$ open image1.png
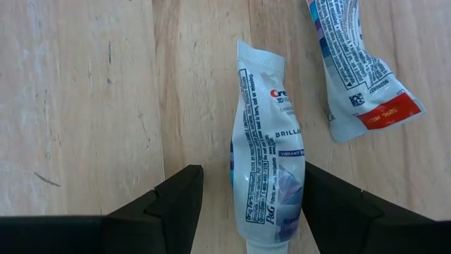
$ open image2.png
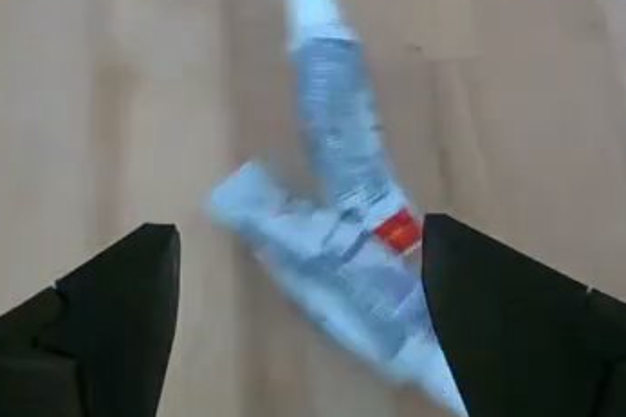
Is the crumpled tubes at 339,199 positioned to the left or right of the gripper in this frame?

right

